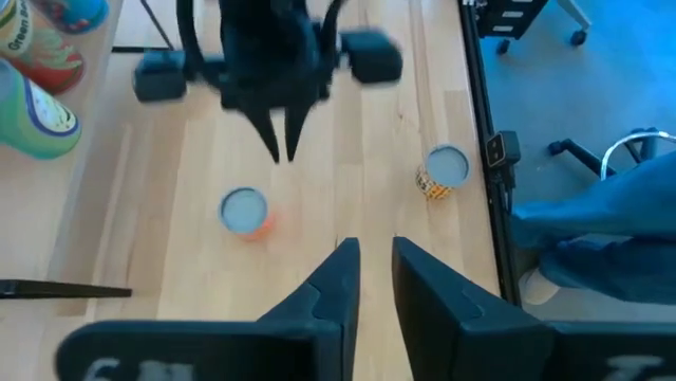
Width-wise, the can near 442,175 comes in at 8 cm.
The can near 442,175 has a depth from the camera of 48 cm.
